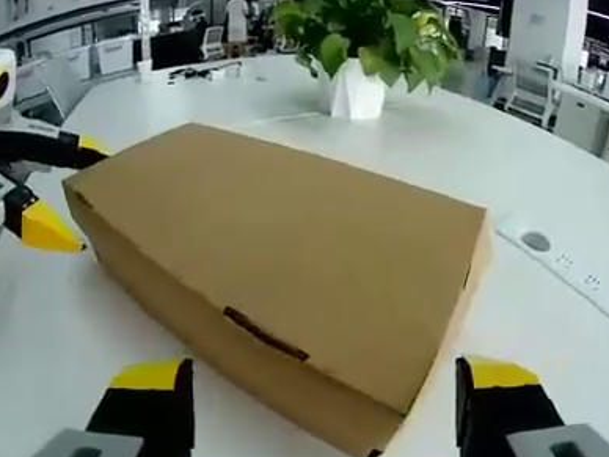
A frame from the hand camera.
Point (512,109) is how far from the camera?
I'd say 252.2 cm.

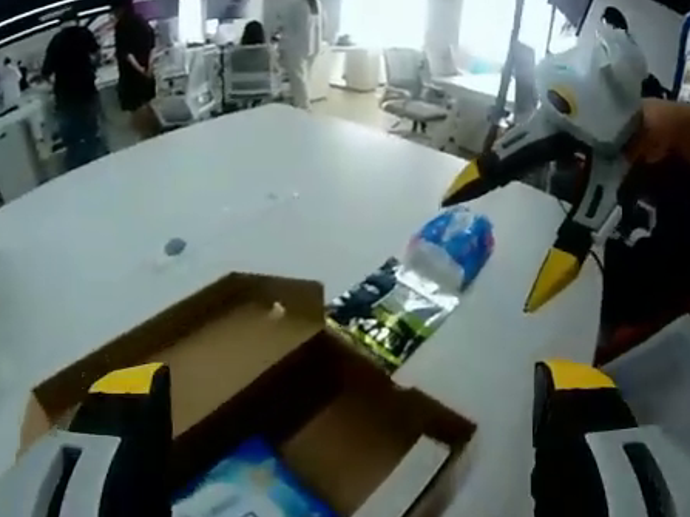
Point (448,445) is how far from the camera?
I'd say 21.7 cm.

